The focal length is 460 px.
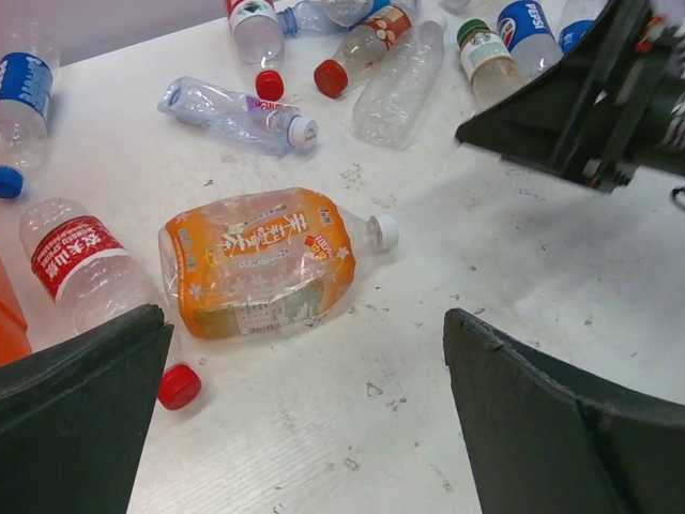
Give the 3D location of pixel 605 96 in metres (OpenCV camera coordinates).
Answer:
(0.157, -0.096, 0.284)

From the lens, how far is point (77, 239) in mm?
375

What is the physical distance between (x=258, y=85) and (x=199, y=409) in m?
0.350

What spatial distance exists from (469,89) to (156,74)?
0.394 metres

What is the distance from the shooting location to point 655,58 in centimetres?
27.2

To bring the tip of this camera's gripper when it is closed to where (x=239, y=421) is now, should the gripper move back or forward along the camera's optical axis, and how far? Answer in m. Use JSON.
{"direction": "forward", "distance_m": 0.206}

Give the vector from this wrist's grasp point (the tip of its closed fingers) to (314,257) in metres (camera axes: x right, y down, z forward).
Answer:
(-0.010, -0.018, 0.213)

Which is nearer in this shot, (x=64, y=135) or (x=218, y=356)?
(x=218, y=356)

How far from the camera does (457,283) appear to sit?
433 mm

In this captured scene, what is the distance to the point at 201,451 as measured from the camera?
1.119ft

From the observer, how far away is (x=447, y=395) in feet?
1.232

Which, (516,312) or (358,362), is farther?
(516,312)

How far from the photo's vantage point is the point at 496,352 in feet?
0.345

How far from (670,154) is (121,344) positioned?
31.2 centimetres

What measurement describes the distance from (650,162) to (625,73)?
0.056 m

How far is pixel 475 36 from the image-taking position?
57.1 centimetres

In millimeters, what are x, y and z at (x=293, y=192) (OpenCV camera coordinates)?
(-42, -55, 391)

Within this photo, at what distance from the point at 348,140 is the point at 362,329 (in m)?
0.232

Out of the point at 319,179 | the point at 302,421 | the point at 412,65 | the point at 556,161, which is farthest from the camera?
the point at 412,65

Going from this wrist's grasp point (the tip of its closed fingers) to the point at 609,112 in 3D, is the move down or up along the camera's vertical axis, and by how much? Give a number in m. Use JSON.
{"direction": "up", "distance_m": 0.106}

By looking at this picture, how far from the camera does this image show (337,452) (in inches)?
13.65

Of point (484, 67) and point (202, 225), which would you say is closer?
point (202, 225)

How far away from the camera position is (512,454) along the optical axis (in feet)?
0.316

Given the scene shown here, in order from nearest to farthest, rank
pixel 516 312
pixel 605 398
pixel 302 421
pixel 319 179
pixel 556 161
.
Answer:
1. pixel 605 398
2. pixel 556 161
3. pixel 302 421
4. pixel 516 312
5. pixel 319 179

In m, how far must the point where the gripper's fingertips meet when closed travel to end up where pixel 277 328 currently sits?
0.255

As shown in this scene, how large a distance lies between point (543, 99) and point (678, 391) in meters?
0.275

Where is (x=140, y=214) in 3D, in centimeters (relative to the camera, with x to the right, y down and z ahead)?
(-20.4, -4.3, 45.7)
